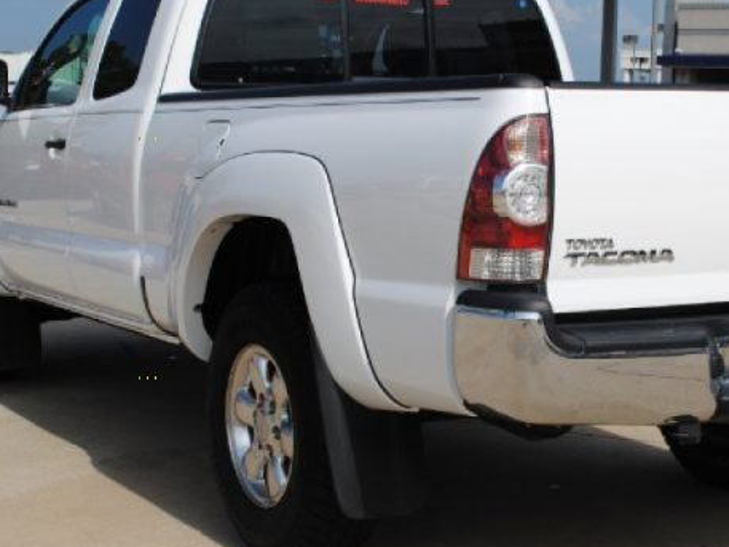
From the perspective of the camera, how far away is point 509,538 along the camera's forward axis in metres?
5.05

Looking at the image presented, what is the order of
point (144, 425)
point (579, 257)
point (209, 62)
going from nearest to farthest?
point (579, 257) → point (209, 62) → point (144, 425)

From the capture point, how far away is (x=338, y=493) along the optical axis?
4313 mm

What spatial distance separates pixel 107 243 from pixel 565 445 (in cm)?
220

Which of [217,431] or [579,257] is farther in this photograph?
[217,431]

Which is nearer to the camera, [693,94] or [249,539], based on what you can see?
[693,94]

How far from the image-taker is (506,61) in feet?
21.3

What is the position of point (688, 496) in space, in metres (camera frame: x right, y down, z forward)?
(1.28, 0.88, 5.58)

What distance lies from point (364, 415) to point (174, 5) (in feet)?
6.81

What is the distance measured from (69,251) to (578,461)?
2.36 metres

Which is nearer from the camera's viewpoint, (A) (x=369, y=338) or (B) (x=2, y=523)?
(A) (x=369, y=338)

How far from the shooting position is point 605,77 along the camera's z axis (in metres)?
9.63

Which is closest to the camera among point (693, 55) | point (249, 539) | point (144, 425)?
point (249, 539)

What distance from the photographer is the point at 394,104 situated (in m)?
4.06

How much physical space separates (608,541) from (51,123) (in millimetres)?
3137

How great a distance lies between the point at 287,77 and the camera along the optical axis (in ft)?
19.0

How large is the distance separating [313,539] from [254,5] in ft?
7.45

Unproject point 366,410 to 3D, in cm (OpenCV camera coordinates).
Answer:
(1, 42, 433)

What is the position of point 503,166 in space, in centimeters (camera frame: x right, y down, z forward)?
(36, -28, 371)

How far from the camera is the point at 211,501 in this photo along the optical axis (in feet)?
18.2

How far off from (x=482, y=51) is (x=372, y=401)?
2632 millimetres

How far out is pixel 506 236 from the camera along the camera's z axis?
12.2 ft

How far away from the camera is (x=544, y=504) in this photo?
546 cm
